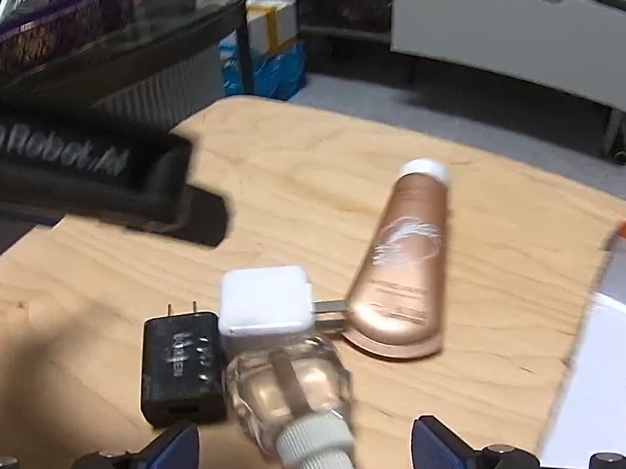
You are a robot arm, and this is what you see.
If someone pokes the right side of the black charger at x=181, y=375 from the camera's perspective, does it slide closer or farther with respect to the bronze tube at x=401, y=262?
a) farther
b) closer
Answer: a
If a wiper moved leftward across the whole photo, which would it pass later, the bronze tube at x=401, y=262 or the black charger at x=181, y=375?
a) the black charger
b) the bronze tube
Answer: a
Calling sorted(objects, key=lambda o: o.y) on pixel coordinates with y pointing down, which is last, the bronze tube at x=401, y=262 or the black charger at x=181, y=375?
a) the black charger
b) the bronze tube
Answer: a
